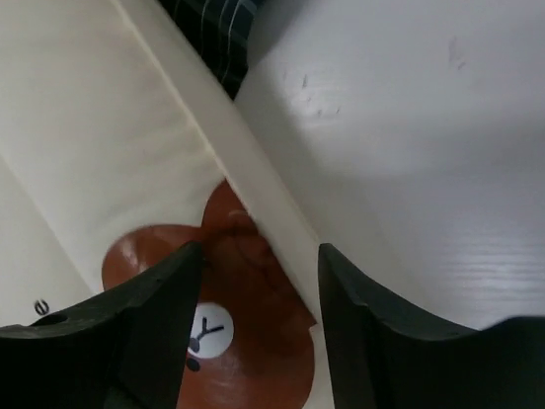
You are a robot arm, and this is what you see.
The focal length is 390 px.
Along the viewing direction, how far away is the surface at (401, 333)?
about 62 millimeters
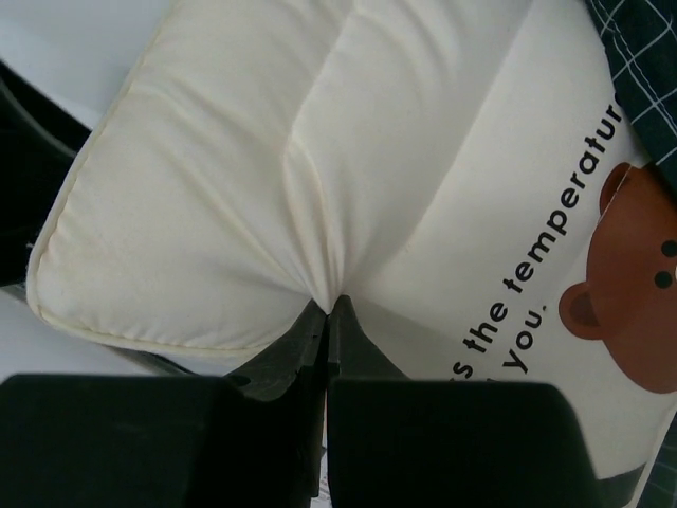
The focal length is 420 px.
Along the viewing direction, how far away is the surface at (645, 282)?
about 196 millimeters
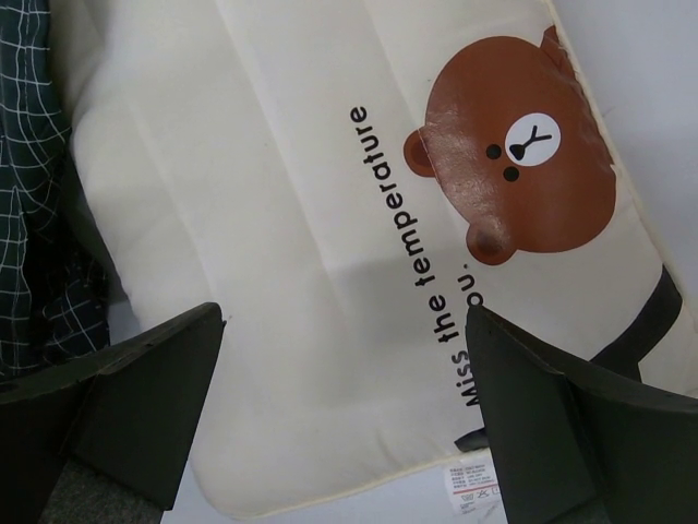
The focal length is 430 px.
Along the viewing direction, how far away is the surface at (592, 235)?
about 185 millimeters
